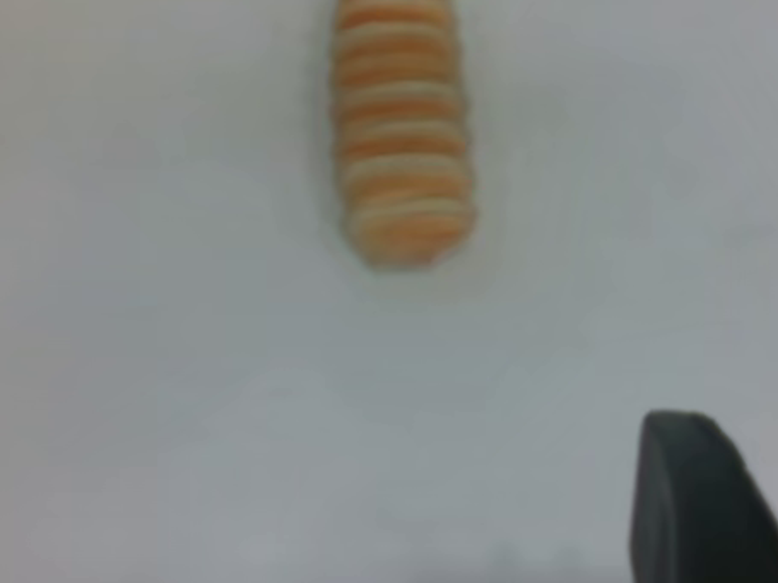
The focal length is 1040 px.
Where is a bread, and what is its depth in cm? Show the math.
Position in the image: (404, 117)
Edges: (331, 120), (468, 110)
Size in the image = √((468 − 331)² + (120 − 110)²) = 137 px
True size ≈ 6.2 cm
Depth = focal length × true size / size in the image = 1040 × 6.2 / 137 = 47.1 cm
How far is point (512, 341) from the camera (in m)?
0.464
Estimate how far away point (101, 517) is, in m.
0.433
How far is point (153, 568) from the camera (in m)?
0.427
